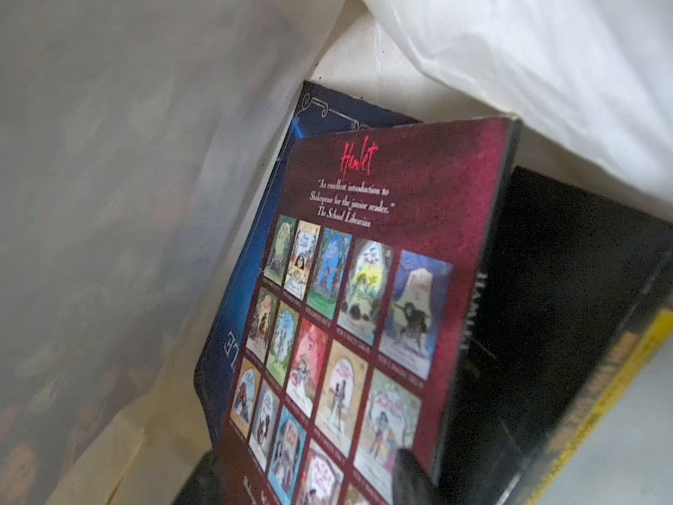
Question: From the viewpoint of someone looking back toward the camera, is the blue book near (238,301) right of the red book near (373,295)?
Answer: yes

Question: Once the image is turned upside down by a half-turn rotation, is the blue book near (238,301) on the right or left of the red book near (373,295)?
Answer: right

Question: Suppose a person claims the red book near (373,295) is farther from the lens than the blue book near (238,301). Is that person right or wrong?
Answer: wrong

